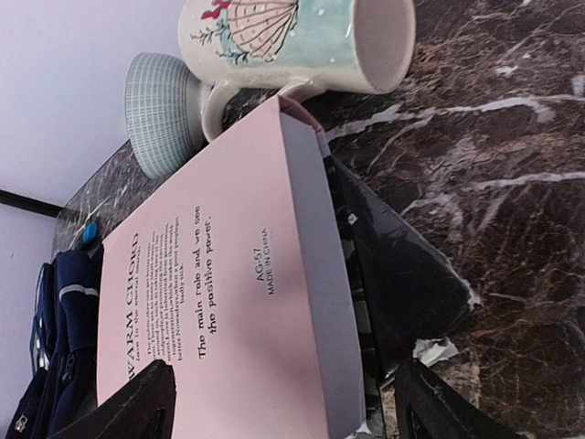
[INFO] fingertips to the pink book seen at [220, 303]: 43 mm.
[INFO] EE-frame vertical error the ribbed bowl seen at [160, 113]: 68 mm up.
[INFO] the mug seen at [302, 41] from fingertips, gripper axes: 8 mm right, 107 mm up, 93 mm forward.
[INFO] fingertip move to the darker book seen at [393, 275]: 45 mm right, 12 mm up, 41 mm forward.
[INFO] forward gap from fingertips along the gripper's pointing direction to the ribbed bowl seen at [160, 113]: 155 mm.
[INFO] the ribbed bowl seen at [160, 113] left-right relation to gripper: Left.
